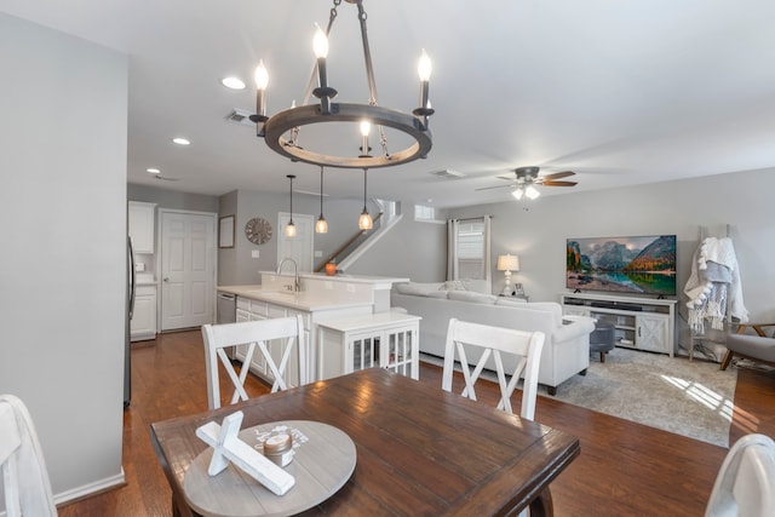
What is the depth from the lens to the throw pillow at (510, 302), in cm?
402.9
